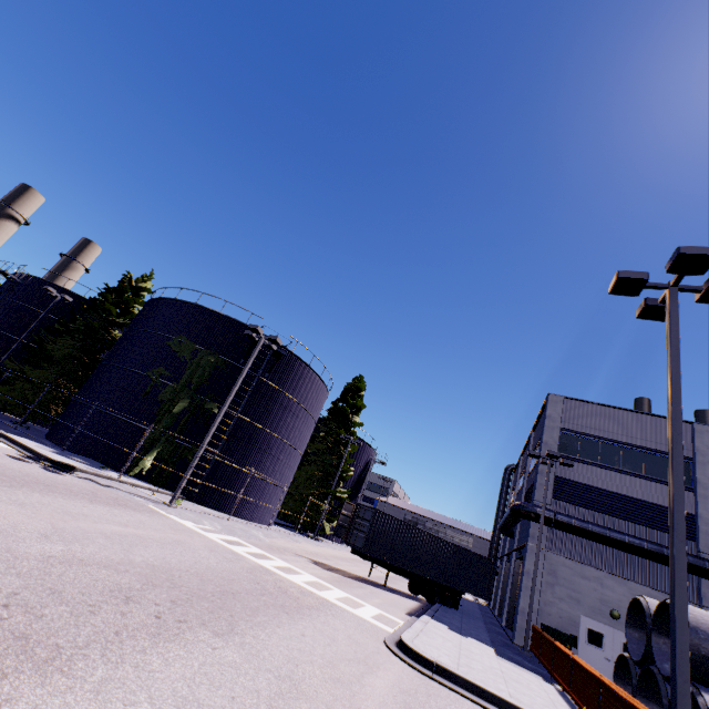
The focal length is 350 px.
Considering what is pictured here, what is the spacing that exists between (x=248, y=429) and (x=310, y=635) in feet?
60.6

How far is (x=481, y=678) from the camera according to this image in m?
9.05

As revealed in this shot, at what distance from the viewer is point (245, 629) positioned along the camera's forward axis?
22.2 ft

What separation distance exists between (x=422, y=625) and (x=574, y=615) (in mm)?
12149

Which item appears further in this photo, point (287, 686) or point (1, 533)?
point (1, 533)

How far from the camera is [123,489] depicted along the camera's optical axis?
16688mm

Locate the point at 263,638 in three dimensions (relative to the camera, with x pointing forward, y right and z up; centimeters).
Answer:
(670, -173, -537)

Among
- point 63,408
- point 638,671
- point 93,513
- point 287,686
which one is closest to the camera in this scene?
point 287,686

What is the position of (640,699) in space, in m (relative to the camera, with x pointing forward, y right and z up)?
(10.73, 8.67, -10.44)

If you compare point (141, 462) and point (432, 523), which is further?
point (432, 523)

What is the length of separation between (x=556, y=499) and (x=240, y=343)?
76.7ft

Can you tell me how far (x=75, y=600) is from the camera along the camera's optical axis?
5.27 meters

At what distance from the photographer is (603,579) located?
63.9 ft

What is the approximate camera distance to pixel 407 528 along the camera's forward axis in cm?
2167

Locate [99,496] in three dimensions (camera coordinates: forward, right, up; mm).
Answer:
(13242, -9539, -5318)

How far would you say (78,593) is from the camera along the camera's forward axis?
5523 millimetres

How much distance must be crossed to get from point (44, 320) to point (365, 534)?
3572cm

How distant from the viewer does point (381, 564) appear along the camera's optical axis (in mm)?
20750

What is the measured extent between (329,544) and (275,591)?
2800cm

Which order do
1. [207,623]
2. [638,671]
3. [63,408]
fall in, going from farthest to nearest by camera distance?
[63,408] > [638,671] > [207,623]

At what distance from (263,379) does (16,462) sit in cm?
1447

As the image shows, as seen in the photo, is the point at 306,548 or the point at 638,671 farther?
the point at 306,548

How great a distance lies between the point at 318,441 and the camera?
140 feet
